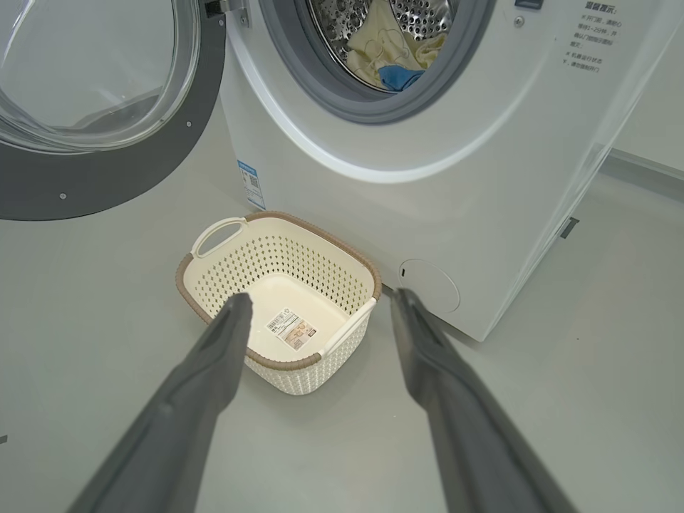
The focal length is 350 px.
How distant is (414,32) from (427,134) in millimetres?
281

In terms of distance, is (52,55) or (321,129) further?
(321,129)

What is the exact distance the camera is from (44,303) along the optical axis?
0.665m

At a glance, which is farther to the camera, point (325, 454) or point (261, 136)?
point (261, 136)

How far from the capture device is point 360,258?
0.547 m

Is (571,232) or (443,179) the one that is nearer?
(443,179)

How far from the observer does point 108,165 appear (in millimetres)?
467

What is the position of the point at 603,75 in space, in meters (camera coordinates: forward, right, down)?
(0.279, 0.204, -0.141)

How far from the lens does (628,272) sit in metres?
0.720

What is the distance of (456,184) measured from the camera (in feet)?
1.402

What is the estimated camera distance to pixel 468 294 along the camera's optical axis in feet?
1.720

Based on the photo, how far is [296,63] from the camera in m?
0.509

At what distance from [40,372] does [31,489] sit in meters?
0.193

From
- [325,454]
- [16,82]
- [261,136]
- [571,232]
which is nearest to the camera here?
[16,82]

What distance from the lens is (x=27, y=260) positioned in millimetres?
745

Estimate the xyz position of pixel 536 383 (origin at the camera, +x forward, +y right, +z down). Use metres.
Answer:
(0.557, 0.298, 0.195)

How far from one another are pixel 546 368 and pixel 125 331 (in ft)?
2.367

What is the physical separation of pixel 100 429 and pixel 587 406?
2.372 ft

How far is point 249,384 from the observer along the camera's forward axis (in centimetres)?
54.7

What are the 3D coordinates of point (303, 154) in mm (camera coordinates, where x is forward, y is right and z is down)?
(589, -65, -171)

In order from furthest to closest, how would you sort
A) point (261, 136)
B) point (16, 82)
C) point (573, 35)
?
point (261, 136), point (16, 82), point (573, 35)

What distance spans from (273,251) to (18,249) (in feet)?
2.093

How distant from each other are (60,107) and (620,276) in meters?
0.966
